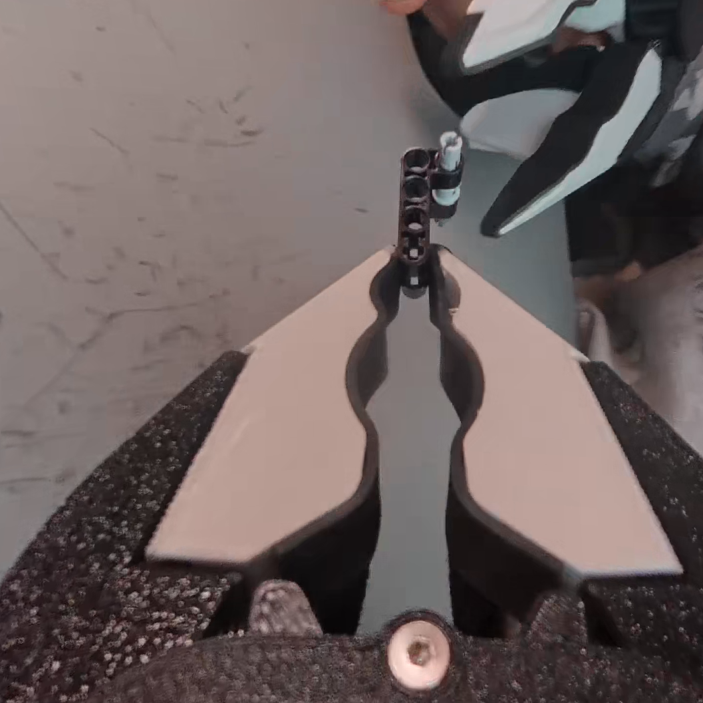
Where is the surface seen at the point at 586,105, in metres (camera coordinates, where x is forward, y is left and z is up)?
(0.165, -0.080, 0.083)

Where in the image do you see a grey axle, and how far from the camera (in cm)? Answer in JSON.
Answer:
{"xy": [449, 171], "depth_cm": 12.5}

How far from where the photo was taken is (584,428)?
7.9 cm

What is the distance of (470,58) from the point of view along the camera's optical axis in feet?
0.377

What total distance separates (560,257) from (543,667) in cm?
30.1

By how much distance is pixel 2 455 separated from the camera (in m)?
0.136

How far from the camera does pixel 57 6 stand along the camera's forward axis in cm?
17.5

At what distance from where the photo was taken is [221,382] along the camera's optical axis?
0.309ft

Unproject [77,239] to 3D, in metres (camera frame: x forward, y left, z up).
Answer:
(0.159, 0.074, 0.033)

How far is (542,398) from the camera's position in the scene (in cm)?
8.5

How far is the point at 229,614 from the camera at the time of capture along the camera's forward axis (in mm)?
65

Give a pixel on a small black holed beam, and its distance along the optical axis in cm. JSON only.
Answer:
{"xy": [415, 205], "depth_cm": 12.6}

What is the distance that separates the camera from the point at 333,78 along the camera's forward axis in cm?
24.1

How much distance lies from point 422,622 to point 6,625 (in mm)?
44
